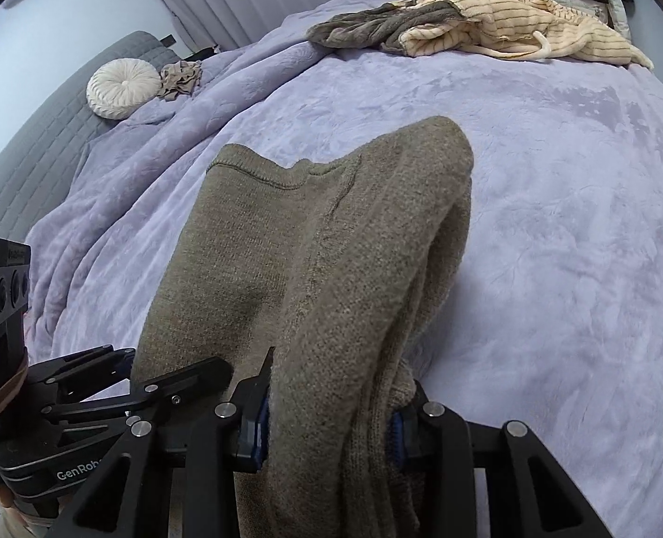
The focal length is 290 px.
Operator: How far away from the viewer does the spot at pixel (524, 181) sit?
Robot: around 0.229 m
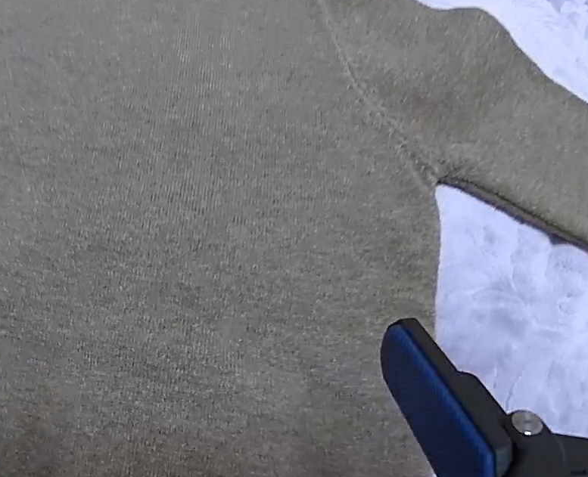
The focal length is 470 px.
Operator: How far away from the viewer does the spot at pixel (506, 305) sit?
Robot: around 0.225 m
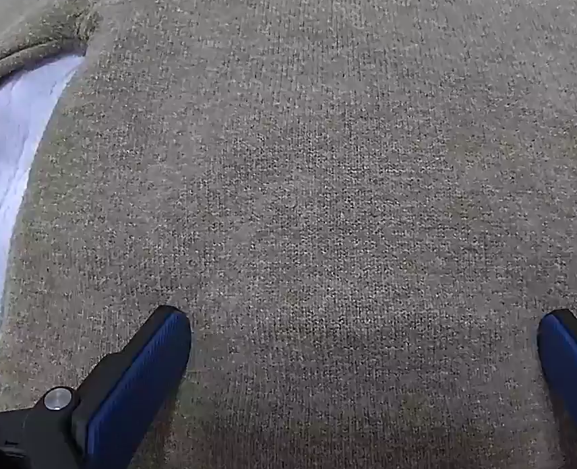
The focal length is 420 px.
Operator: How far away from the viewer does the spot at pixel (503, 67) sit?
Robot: around 0.110 m
